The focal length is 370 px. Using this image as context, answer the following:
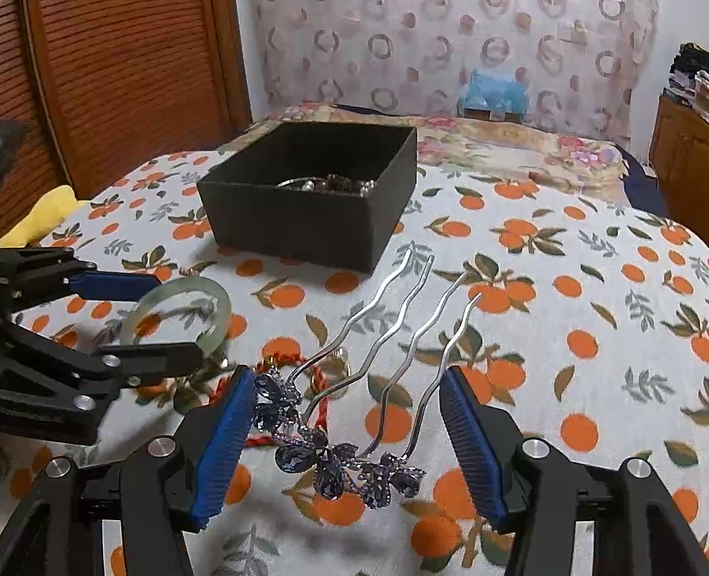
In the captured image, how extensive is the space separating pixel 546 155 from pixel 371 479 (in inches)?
51.01

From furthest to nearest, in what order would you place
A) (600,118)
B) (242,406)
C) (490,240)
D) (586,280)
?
(600,118) > (490,240) > (586,280) > (242,406)

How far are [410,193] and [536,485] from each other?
26.8 cm

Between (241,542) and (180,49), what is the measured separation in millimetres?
1348

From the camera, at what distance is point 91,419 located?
10.4 cm

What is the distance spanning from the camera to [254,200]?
0.23 meters

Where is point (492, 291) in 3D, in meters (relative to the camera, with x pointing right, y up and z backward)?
(0.086, -0.002, -0.223)

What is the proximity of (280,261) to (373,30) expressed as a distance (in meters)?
2.05

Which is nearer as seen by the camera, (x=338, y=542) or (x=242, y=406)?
(x=242, y=406)

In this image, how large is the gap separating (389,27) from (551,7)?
91.2 centimetres

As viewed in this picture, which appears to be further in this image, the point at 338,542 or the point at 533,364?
the point at 533,364

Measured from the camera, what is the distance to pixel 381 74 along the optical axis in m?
1.90

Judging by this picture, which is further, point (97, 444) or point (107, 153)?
point (107, 153)

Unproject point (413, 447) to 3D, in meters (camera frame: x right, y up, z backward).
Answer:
(0.026, -0.071, -0.155)

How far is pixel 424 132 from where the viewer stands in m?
1.25

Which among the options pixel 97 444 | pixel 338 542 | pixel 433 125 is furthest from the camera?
pixel 433 125

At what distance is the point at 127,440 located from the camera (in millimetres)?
158

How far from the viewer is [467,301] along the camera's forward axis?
0.22 meters

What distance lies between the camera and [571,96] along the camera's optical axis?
157.9 cm

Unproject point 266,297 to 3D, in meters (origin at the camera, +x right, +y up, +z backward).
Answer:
(-0.055, -0.006, -0.233)

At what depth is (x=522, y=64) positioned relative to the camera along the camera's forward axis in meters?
1.61

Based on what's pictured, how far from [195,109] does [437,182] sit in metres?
1.16

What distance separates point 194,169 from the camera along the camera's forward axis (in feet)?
1.33
